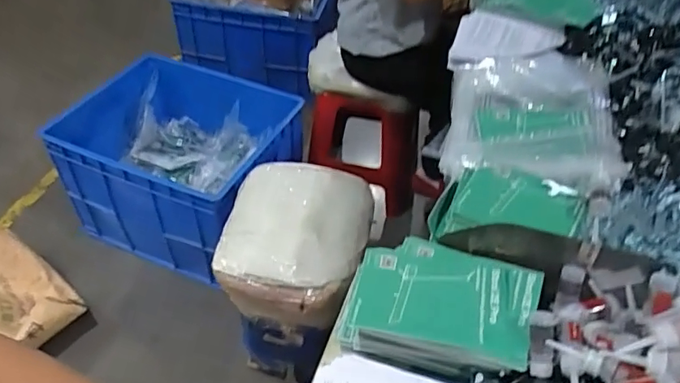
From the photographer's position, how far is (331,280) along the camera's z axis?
1.091 m

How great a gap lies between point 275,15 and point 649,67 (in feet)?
4.573

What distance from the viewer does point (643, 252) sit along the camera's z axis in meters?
0.662

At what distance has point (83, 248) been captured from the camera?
177.2 cm

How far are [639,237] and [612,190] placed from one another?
95 millimetres

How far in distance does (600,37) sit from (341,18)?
28.09 inches

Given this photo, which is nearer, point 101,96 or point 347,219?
point 347,219

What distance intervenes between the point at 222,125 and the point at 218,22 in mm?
538

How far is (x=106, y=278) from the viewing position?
1.664m

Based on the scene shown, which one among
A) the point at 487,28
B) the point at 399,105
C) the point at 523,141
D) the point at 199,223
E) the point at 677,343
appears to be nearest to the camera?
the point at 677,343

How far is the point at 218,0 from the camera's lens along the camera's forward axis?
2152 millimetres

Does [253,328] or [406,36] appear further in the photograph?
[406,36]

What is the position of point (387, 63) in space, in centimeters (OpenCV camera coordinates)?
(12.8, -34.4, 147.4)

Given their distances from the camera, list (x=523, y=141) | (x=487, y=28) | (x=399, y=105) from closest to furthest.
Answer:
1. (x=523, y=141)
2. (x=487, y=28)
3. (x=399, y=105)

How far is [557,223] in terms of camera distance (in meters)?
0.768

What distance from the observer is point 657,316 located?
0.607 meters

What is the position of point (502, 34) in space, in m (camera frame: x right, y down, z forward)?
(0.345, -0.333, 1.169)

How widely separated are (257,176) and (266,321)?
33.4 cm

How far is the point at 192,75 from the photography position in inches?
70.66

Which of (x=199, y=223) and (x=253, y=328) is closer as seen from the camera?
(x=253, y=328)

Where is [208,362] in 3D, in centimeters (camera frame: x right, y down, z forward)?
(-36.5, 47.3, 151.0)

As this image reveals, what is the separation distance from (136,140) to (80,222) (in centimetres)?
32.8

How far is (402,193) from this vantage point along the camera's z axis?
6.030 feet
